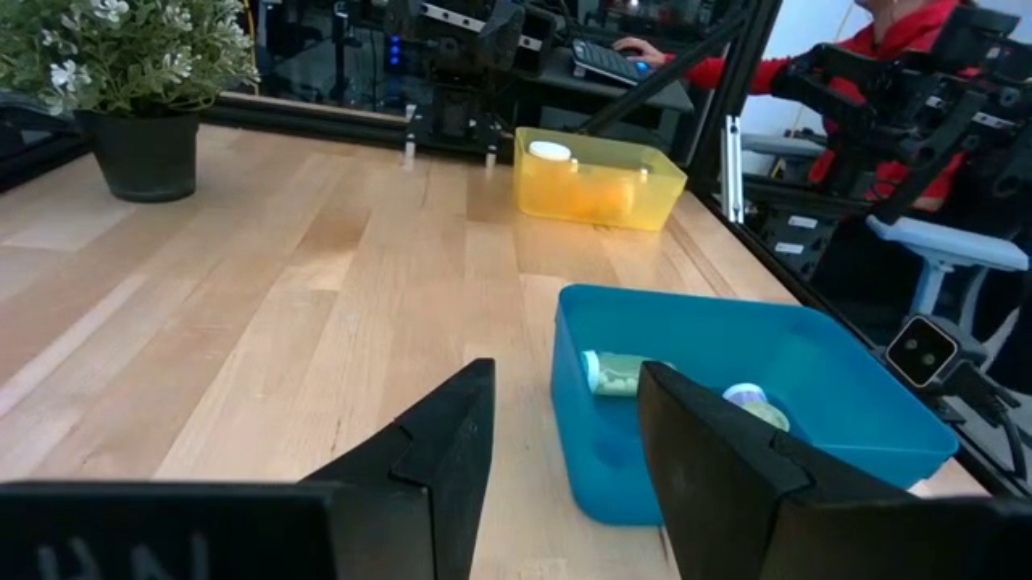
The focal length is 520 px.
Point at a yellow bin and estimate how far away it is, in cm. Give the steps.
Position in the image: (592, 179)
Edges: (516, 169), (680, 193)
Size in the image = sqrt((680 - 516)^2 + (193 - 169)^2) = 166 px
Real size: about 18.3 cm
Distance = focal length * real size / size in the image = 520 * 18.3 / 166 = 57.3 cm
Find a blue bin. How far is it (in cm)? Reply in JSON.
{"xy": [779, 347], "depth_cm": 35.7}
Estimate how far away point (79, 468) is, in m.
0.233
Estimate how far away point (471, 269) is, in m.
0.452
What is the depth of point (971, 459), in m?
0.344
